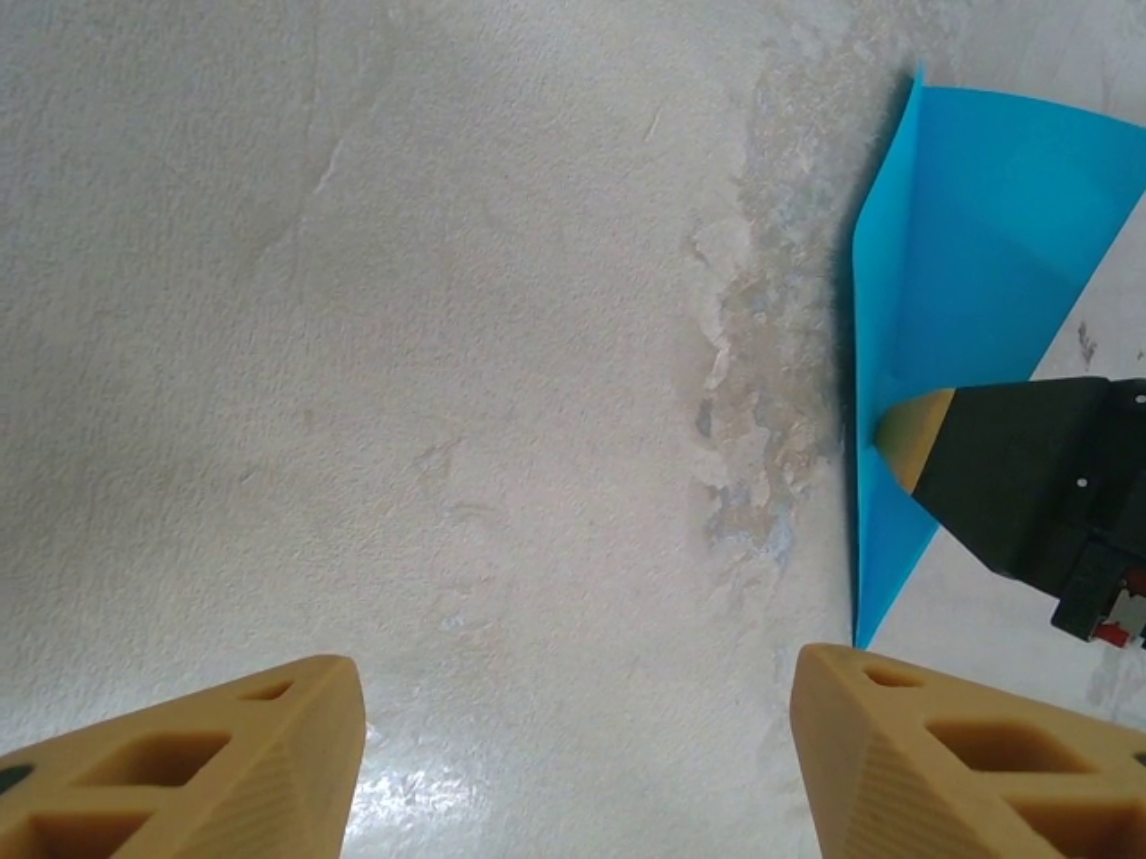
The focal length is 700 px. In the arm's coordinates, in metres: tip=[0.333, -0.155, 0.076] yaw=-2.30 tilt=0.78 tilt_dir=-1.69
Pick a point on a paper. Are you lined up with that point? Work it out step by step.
Paper: pixel (996, 206)
Spot straight below the gripper: (382, 584)
Gap right in the picture ≈ 0.211 m
Gap up in the picture ≈ 0.106 m
Picture right, in the arm's axes = (cos(yaw), sin(yaw)) = (cos(-2.30), sin(-2.30)) = (-0.666, -0.746)
Picture up, in the arm's axes = (-sin(yaw), cos(yaw)) = (0.746, -0.666)
Move = gap right · picture right + gap up · picture up = 0.211 · (-0.666, -0.746) + 0.106 · (0.746, -0.666) = (-0.061, -0.228) m
Goal = tip + move = (0.333, -0.155) + (-0.061, -0.228) = (0.272, -0.383) m
Length of the move = √((-0.061)² + (-0.228)²) = 0.236 m
Lined up (within 0.02 m)? 0.236 ≥ 0.02, so no
